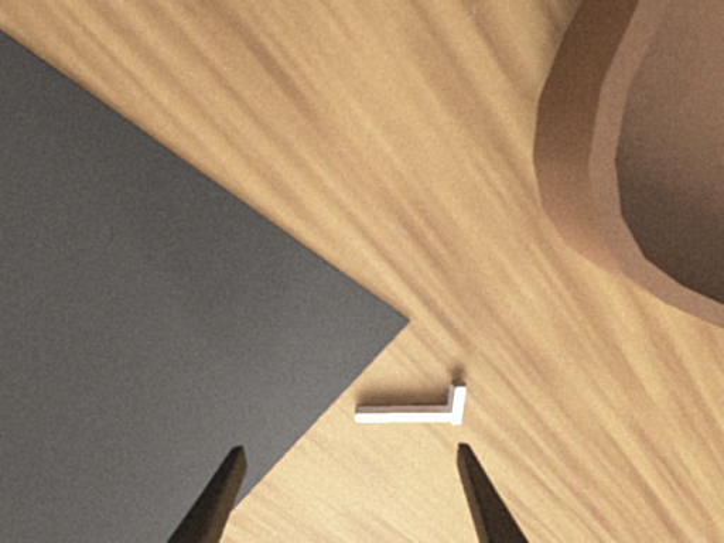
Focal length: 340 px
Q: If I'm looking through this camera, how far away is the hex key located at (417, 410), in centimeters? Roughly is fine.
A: 12
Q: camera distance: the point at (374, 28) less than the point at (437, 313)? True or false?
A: true
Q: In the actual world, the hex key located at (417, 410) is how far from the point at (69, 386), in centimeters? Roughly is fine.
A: 12
